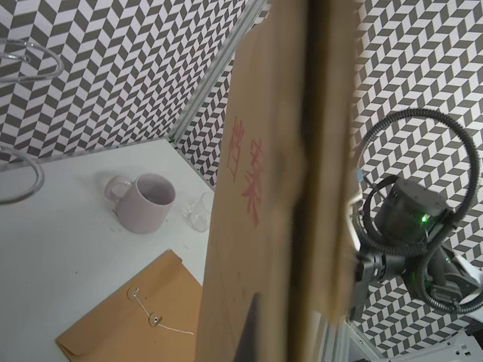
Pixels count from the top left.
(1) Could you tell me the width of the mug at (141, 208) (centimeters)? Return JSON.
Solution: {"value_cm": 12.1}
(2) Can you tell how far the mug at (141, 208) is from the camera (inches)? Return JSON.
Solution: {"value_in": 21.3}
